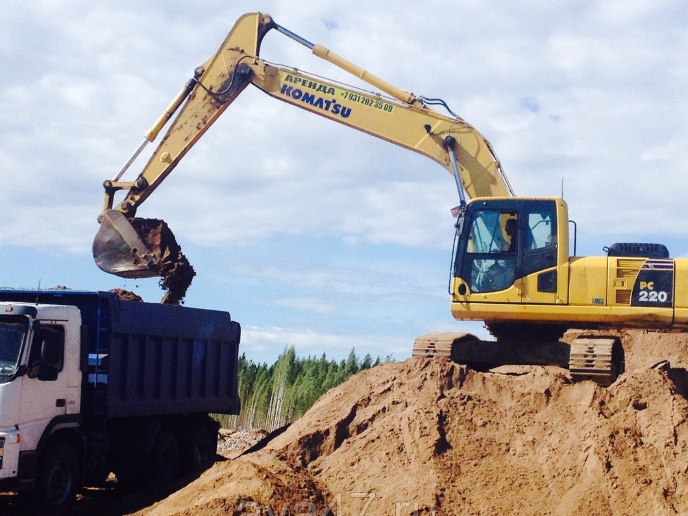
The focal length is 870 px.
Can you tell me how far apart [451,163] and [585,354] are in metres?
4.13

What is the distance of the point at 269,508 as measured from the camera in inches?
376

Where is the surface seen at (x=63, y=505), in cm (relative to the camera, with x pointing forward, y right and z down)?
(1088, -352, 310)

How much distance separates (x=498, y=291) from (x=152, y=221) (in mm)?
6352

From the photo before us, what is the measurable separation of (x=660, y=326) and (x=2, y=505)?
937 centimetres

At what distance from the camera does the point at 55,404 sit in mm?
10686

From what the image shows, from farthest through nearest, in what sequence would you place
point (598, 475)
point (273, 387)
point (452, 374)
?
1. point (273, 387)
2. point (452, 374)
3. point (598, 475)

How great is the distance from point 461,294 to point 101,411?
541cm

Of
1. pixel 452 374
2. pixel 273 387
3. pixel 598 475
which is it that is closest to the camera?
pixel 598 475

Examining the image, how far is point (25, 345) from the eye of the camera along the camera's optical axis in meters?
10.3

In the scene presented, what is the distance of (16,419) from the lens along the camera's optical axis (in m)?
9.97

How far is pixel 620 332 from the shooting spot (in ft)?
66.8

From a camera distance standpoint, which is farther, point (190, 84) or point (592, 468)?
point (190, 84)

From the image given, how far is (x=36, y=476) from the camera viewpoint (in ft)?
33.7

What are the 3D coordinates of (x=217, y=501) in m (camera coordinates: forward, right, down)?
(9.65, -1.40, 2.70)

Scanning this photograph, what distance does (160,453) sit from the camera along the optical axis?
13.0m

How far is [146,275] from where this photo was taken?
1520 centimetres

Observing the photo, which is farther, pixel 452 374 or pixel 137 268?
pixel 137 268

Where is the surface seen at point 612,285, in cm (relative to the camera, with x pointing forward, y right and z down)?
(1270, 389, 40)

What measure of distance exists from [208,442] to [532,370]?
544cm

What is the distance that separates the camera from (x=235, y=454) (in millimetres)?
17419

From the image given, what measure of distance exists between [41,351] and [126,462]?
2818 millimetres

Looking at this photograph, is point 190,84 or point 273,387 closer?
point 190,84
